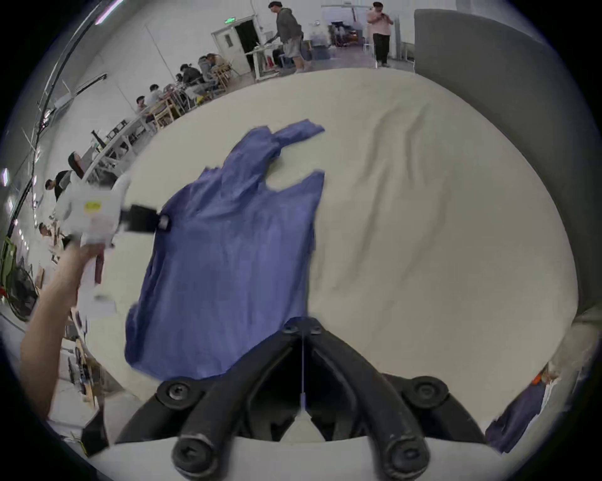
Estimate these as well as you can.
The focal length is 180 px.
distance from camera to the spot at pixel (163, 248)? Answer: 30.0 centimeters
How far back from the lens is the spot at pixel (327, 194)? Answer: 27.7 centimeters
How far back from the lens is the spot at pixel (254, 144)? Answer: 33.6 centimeters
So how far away from us is the spot at pixel (334, 255) in this picture? Answer: 23.0 centimeters
camera to the spot at pixel (296, 93) distance pls Answer: 55.3 centimeters
How far away from the viewer does the spot at pixel (191, 222) sit? Answer: 31.2 centimeters
